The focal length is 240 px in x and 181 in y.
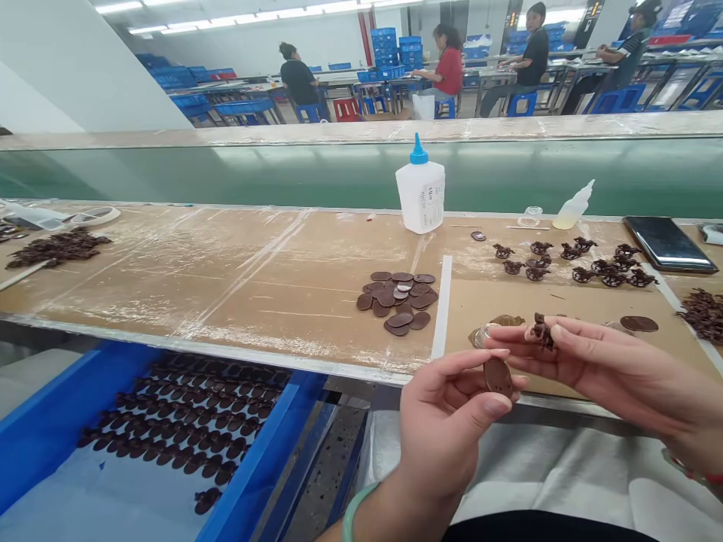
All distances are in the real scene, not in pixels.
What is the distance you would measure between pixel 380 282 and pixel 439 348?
0.159m

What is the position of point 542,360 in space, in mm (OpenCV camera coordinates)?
(154, 102, 176)

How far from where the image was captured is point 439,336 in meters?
0.292

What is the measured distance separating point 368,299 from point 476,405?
0.236 m

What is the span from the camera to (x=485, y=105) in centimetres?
291.3

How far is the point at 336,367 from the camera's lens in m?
0.304

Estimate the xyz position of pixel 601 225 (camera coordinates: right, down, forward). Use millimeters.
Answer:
(447, -114, 363)

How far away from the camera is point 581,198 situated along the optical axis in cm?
32.2

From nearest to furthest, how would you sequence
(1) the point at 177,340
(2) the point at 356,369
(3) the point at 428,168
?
(2) the point at 356,369
(3) the point at 428,168
(1) the point at 177,340

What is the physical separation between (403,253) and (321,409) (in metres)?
0.409

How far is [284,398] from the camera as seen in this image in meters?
0.395

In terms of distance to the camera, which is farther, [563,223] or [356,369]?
[563,223]

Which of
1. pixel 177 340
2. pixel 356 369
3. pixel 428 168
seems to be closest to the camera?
pixel 356 369

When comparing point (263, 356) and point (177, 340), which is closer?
point (263, 356)

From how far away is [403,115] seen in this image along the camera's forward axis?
2.779 m

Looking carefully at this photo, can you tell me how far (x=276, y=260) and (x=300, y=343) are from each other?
0.732 feet

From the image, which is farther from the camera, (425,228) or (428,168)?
(425,228)

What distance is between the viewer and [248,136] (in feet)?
4.270

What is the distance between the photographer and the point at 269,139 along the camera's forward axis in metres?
1.233

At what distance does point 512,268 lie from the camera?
33.3 centimetres

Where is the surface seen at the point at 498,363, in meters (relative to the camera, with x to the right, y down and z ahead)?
(0.100, 0.091, 0.158)

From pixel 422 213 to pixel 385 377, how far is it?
332mm

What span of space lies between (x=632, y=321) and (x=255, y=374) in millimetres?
653
